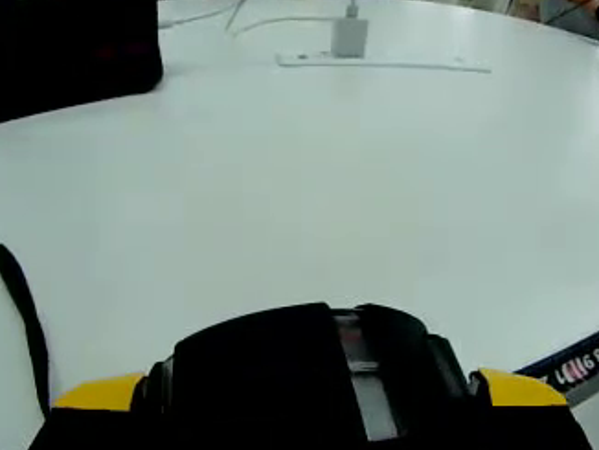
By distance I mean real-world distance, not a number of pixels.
distance the point at (259, 171) to the point at (212, 318): 12.4 cm
the point at (212, 318) vs the point at (372, 219) nearer: the point at (212, 318)
camera-nearest of the point at (259, 171) and the point at (487, 278): the point at (487, 278)
the point at (566, 228) depth value: 23.2 cm
